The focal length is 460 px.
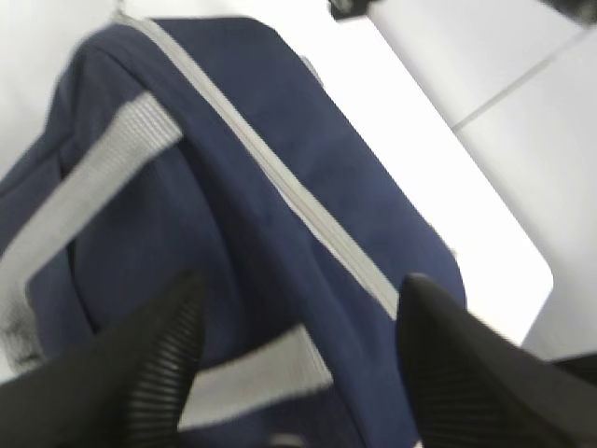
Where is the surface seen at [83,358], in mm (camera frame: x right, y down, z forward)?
(-34, 24, 74)

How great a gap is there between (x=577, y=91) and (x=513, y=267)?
23.0cm

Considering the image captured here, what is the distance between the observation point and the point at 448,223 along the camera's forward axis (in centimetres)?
54.7

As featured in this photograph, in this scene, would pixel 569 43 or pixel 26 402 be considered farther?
pixel 569 43

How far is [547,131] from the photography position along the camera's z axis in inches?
24.23

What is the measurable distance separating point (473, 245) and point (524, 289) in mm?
88

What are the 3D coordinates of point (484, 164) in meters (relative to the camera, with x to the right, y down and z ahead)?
(0.276, -0.065, 0.686)

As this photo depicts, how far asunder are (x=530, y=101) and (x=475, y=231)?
0.641 ft

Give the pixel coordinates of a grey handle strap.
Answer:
[253,377]

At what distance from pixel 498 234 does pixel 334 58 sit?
0.308 metres

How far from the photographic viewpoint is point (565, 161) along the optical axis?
2.029ft

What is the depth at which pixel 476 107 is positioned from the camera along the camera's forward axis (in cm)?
65.6

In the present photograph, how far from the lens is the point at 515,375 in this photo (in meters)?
0.073

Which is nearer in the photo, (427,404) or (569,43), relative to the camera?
(427,404)

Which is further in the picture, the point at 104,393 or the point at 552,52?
the point at 552,52

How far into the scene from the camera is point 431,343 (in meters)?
0.098

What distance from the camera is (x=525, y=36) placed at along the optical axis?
1.887ft

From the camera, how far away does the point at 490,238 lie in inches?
22.77
